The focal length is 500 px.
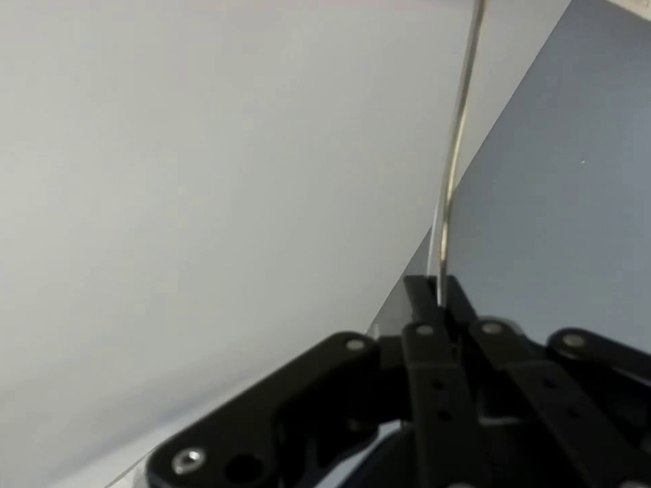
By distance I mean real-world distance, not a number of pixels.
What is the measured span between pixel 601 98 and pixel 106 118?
58.4 centimetres

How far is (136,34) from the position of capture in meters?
0.259

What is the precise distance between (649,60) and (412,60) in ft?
1.071

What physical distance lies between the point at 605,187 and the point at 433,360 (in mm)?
632

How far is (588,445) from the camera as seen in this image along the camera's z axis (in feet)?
0.253

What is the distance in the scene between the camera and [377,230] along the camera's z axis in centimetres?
66.0

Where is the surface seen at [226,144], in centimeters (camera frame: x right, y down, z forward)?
(-7.0, -7.1, 35.7)

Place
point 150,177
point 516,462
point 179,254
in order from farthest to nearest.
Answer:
point 179,254 → point 150,177 → point 516,462

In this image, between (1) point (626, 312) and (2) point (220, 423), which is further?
(1) point (626, 312)

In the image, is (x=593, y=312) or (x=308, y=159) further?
(x=593, y=312)

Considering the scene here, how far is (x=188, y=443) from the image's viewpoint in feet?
0.294

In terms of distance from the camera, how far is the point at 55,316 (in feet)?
1.169

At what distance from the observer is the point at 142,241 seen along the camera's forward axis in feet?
1.201

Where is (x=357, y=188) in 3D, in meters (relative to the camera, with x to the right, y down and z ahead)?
(0.035, -0.061, 0.540)

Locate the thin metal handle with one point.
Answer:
[459,122]

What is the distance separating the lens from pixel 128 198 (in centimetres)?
32.9

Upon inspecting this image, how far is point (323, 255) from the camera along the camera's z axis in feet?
1.953

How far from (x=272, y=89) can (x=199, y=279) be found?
0.612 ft
